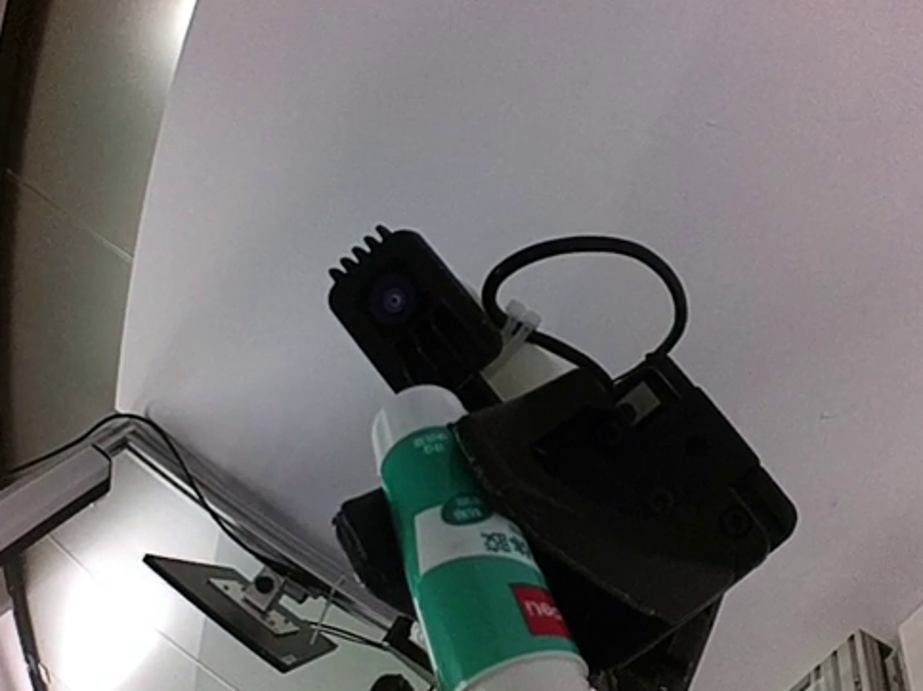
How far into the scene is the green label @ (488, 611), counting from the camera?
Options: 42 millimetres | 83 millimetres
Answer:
83 millimetres
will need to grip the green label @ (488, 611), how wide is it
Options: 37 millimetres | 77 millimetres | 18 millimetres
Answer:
18 millimetres
